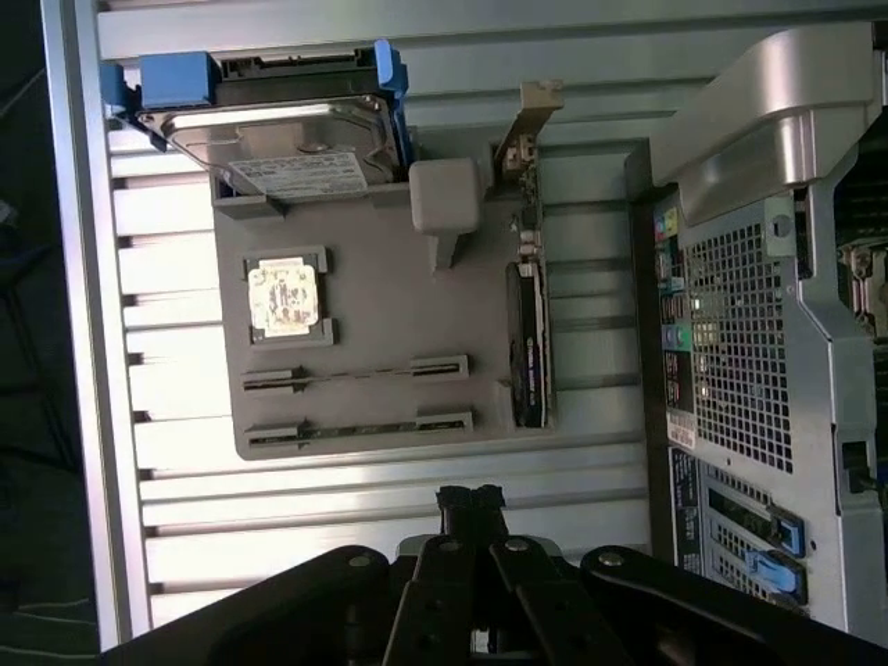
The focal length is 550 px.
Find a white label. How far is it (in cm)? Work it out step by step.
Location: (307, 176)
Opposite edges: (250, 182), (362, 172)
Size in the image = √((362 - 250)² + (182 - 172)²) = 112 px
Real size ≈ 6.2 cm
Depth = focal length × real size / size in the image = 550 × 6.2 / 112 = 30.4 cm
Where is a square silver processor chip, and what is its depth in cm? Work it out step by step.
Location: (285, 308)
Opposite edges: (280, 258), (286, 335)
Size in the image = √((286 - 280)² + (335 - 258)²) = 77 px
Real size ≈ 5.0 cm
Depth = focal length × real size / size in the image = 550 × 5.0 / 77 = 35.7 cm
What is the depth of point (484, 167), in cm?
33.1
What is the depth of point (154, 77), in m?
0.209
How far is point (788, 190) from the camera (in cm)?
22.2
